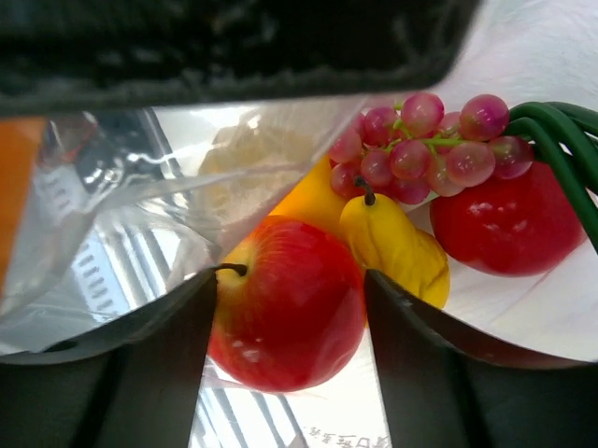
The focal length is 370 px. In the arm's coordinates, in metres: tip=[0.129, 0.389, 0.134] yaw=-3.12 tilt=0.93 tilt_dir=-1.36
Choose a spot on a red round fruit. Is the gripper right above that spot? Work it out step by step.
Red round fruit: pixel (514, 228)
Spot straight below the gripper: (289, 276)
Error right in the picture: about 0.096 m
Error up in the picture: about 0.021 m
Picture right, in the arm's axes = (cos(yaw), sin(yaw)) = (cos(-3.12), sin(-3.12)) = (-1.000, -0.022)
Picture up, in the arm's axes = (-sin(yaw), cos(yaw)) = (0.022, -1.000)
Move = error right * picture right + error up * picture up = 0.096 * (-1.000, -0.022) + 0.021 * (0.022, -1.000) = (-0.096, -0.023) m
New position = tip + move = (0.129, 0.389) + (-0.096, -0.023) = (0.033, 0.366) m
Distance to move = sqrt((-0.096)^2 + (-0.023)^2) = 0.099 m
Lined up (within 0.02 m)? 0.099 >= 0.02, so no
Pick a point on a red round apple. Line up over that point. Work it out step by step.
Red round apple: pixel (290, 321)
Spot straight below the gripper: (289, 276)
Error right in the picture: about 0.004 m
Error up in the picture: about -0.015 m
Picture right, in the arm's axes = (cos(yaw), sin(yaw)) = (cos(-3.12), sin(-3.12)) = (-1.000, -0.022)
Picture up, in the arm's axes = (-sin(yaw), cos(yaw)) = (0.022, -1.000)
Move = error right * picture right + error up * picture up = 0.004 * (-1.000, -0.022) + (-0.015) * (0.022, -1.000) = (-0.004, 0.015) m
New position = tip + move = (0.129, 0.389) + (-0.004, 0.015) = (0.125, 0.404) m
Distance to move = sqrt((-0.004)^2 + 0.015^2) = 0.016 m
Lined up to begin with (within 0.02 m)? 0.016 < 0.02, so yes
